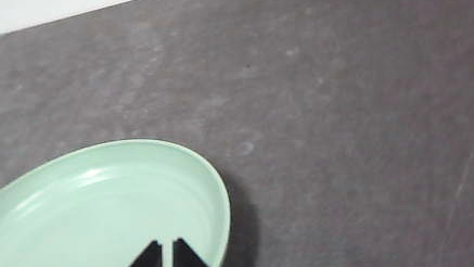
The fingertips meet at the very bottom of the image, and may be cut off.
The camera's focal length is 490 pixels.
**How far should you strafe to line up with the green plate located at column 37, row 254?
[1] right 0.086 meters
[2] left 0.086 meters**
2

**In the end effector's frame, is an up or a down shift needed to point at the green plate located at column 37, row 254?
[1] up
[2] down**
2

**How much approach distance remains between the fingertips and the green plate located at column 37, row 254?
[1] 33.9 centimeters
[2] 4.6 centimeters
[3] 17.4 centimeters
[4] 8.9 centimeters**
3

